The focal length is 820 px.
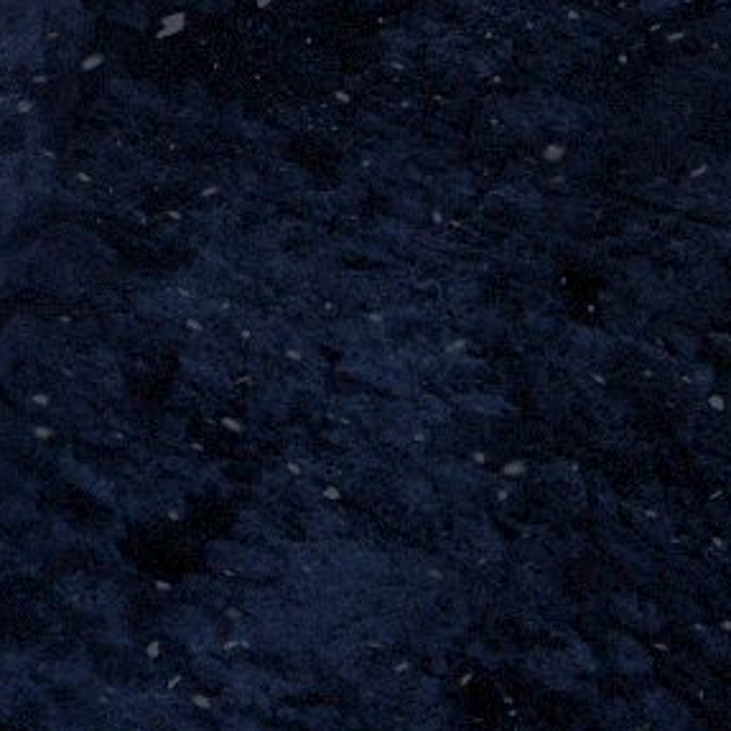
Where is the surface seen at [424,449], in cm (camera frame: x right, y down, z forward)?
(23, 30, 316)

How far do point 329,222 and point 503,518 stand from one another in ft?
4.21

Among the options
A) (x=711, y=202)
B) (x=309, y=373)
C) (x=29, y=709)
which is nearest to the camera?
(x=711, y=202)

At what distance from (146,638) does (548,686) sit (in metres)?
1.56

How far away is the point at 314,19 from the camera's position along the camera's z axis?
2917 mm

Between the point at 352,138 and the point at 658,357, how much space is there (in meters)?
1.35

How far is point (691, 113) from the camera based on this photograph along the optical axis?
8.88 ft

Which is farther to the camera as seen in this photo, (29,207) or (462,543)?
(462,543)

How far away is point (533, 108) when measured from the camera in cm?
290

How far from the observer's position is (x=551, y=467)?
3.01 meters

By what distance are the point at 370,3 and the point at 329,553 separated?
2.09m

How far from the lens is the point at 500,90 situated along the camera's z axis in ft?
9.53

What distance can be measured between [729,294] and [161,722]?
2702 millimetres

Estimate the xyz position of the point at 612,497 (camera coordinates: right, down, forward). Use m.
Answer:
(0.85, 0.44, 2.86)

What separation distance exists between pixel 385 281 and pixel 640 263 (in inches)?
36.3

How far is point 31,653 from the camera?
343 cm

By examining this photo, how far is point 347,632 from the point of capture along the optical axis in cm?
330

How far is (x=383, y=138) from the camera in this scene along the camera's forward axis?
9.75 ft

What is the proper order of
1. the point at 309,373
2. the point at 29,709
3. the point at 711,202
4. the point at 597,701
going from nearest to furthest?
the point at 711,202
the point at 597,701
the point at 309,373
the point at 29,709

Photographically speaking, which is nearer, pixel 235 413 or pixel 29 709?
pixel 235 413

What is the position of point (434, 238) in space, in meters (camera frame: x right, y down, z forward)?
(0.26, -0.49, 3.02)

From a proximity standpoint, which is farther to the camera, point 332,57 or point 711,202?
point 332,57

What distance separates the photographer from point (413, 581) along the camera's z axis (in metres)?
3.24
